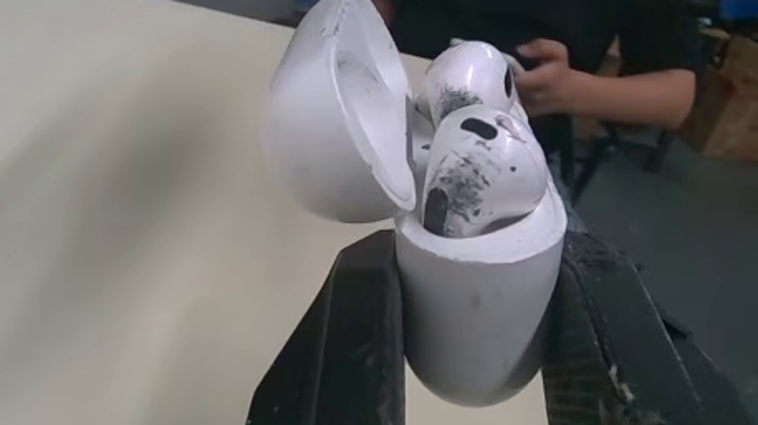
If the earbud at <487, 167> started tipping sideways toward the lid, which side of the earbud at <487, 167>, right or left as the camera sees it, would need a brace?
Answer: left
If the robot clears objects from right to left in the image, which does it pick first, the lid or the earbud at <487, 167>?
Answer: the earbud
